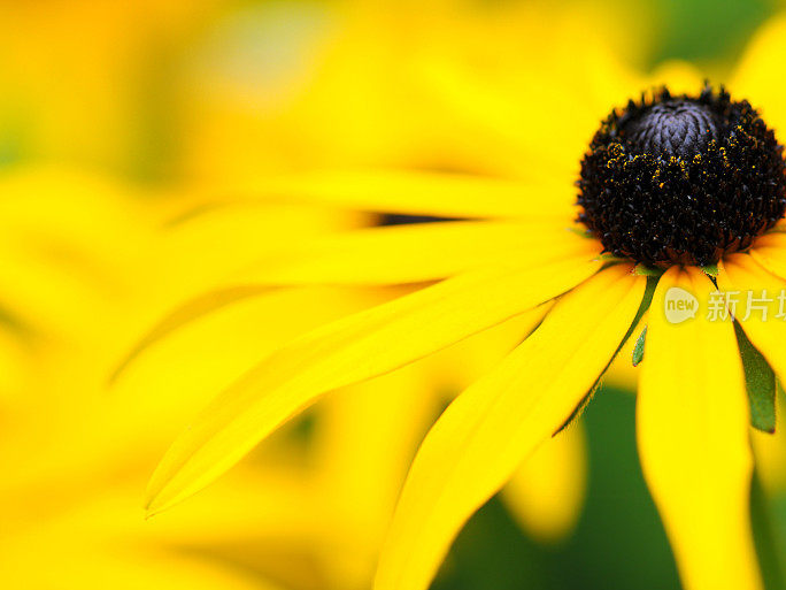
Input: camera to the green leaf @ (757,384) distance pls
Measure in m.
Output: approx. 0.097 metres
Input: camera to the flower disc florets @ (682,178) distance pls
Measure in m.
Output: approx. 0.111 metres
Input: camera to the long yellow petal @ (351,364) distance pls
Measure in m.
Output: approx. 0.100 metres
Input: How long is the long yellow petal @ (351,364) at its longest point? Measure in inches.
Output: approx. 1.3 inches
